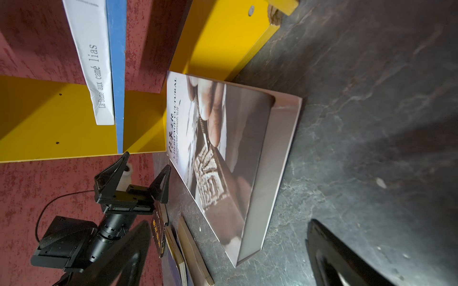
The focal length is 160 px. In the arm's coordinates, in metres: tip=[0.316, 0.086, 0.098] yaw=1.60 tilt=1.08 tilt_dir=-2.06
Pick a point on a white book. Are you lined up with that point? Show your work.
White book: pixel (94, 61)
Spot straight below the gripper: (312, 201)
Gap right in the picture ≈ -0.127 m
Gap up in the picture ≈ 0.122 m
Picture right, in the arm's axes = (cos(yaw), sin(yaw)) = (cos(1.60), sin(1.60)) = (-0.029, 1.000)
Picture up, in the arm's axes = (-sin(yaw), cos(yaw)) = (-1.000, -0.029)
Move = gap right × picture right + gap up × picture up = -0.127 × (-0.029, 1.000) + 0.122 × (-1.000, -0.029) = (-0.118, -0.131) m
Goal = tip + move = (0.316, 0.086) + (-0.118, -0.131) = (0.198, -0.045) m
Distance to move = √((-0.118)² + (-0.131)²) = 0.176 m
Lined up (within 0.02 m)? 0.176 ≥ 0.02, so no
